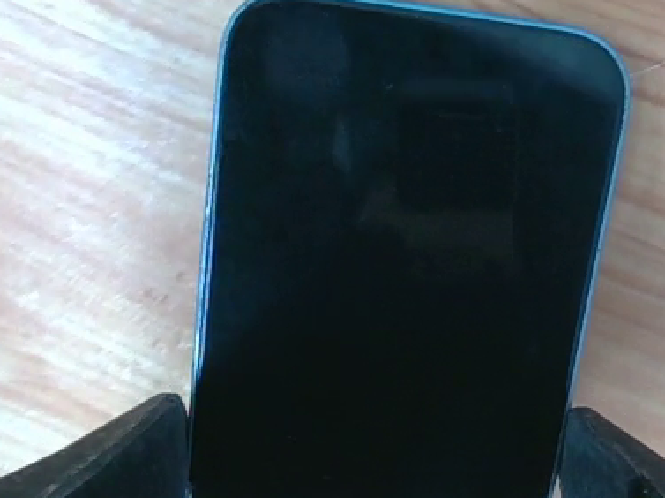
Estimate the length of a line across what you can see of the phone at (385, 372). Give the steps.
True span ≈ 7.0 cm
Endpoints: (196, 345), (568, 400)
Span in pixels = √((568 − 196)² + (400 − 345)²) = 376 px
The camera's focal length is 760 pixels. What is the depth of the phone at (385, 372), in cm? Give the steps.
Distance from the camera = focal length × true span / span in pixels = 760 × 7.0 / 376 = 14.1 cm
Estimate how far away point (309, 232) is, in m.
0.136
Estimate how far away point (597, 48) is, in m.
0.129
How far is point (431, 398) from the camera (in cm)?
14.2
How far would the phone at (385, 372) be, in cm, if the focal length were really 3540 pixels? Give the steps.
Distance from the camera = focal length × true span / span in pixels = 3540 × 7.0 / 376 = 65.9 cm
